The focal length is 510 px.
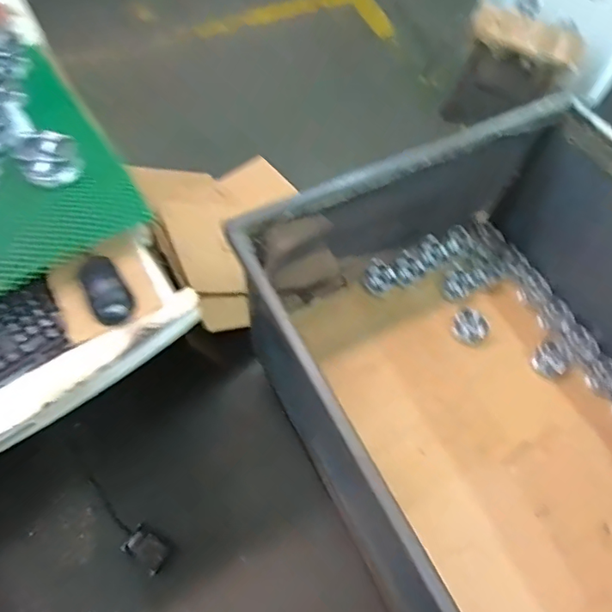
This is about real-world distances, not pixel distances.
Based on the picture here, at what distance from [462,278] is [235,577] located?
884 millimetres

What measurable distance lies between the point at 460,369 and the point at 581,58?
4.178ft

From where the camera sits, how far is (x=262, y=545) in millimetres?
1164

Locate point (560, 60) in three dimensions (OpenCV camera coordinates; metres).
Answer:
(0.880, -0.847, 1.774)

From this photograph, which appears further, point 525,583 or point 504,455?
point 504,455

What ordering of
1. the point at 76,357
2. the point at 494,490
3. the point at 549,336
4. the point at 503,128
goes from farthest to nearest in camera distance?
the point at 549,336
the point at 494,490
the point at 503,128
the point at 76,357

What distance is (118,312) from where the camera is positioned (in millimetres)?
727

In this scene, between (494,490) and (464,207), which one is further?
(464,207)

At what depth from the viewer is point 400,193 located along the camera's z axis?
105.2 cm

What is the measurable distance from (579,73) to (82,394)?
1.90 meters

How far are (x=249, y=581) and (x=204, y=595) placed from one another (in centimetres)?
10.3

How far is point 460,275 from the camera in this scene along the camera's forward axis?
1305 millimetres

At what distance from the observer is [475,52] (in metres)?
1.98

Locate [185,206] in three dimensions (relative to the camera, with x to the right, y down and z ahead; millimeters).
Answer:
(-372, -306, 1582)

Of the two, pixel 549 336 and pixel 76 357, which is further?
pixel 549 336

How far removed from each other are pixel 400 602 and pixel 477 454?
1.126 feet

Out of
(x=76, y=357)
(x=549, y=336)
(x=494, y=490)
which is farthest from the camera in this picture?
(x=549, y=336)

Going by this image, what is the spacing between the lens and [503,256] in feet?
4.34

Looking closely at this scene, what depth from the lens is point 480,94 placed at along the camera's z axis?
6.775 ft

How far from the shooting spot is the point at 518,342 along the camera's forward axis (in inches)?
48.41

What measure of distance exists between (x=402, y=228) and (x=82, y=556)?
1.07m

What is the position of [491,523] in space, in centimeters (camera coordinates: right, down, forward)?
(38.9, 45.6, 107.9)

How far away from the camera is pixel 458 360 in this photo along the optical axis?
120.8 centimetres
